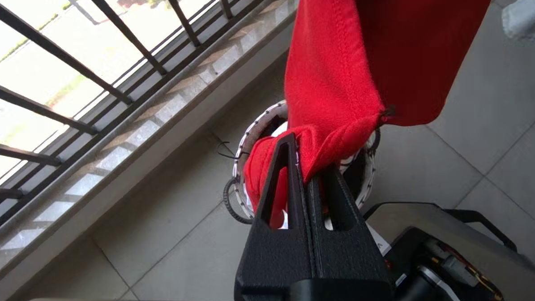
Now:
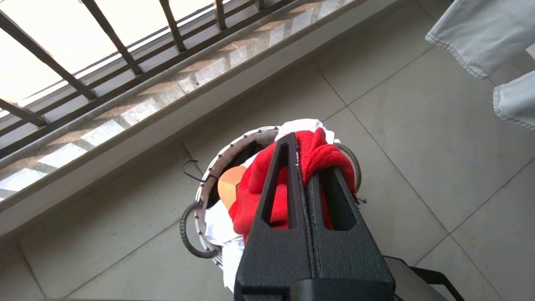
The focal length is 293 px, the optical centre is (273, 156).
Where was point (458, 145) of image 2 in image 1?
[481, 87]
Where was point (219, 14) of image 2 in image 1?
[224, 4]
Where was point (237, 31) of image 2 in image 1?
[243, 17]
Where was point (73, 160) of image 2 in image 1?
[122, 162]
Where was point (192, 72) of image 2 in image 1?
[210, 63]
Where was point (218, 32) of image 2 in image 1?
[226, 21]
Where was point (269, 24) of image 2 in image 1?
[272, 4]
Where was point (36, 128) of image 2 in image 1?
[90, 137]
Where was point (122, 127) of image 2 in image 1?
[158, 125]
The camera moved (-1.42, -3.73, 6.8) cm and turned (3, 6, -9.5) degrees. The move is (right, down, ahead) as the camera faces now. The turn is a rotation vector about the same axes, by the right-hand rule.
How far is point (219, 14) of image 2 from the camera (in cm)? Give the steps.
In image 1: (224, 4)
Lens distortion: small
With the camera's turn undone = (224, 4) rotated by (-3, -6, 9.5) degrees = (218, 12)
Shift in y = 12 − 14 = -2 px, too small to triangulate
Depth ≈ 78.0 cm
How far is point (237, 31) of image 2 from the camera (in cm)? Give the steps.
In image 1: (243, 17)
Lens distortion: small
With the camera's turn undone = (243, 17) rotated by (-3, -6, 9.5) degrees = (235, 28)
Shift in y = 28 − 31 = -3 px, too small to triangulate
Depth ≈ 87.0 cm
